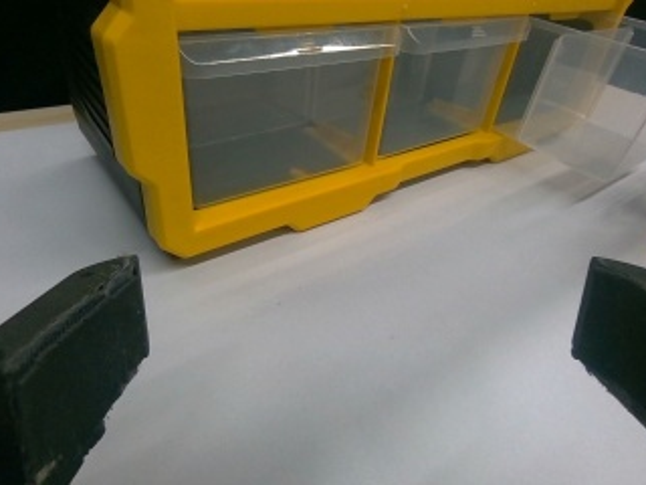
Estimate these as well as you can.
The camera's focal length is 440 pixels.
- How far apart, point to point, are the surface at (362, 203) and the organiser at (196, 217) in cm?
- Around 10.4 cm, point to point.
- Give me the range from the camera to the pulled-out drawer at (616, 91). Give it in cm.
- About 26.8 cm.
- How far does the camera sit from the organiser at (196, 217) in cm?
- 21.3 cm or so.
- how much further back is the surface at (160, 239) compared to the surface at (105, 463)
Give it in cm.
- Close to 6.1 cm.
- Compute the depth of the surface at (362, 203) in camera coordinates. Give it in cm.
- About 27.1 cm from the camera.
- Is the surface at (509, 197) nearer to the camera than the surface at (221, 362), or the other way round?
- The surface at (221, 362) is nearer.
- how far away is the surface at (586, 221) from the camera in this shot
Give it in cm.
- 29.4 cm.
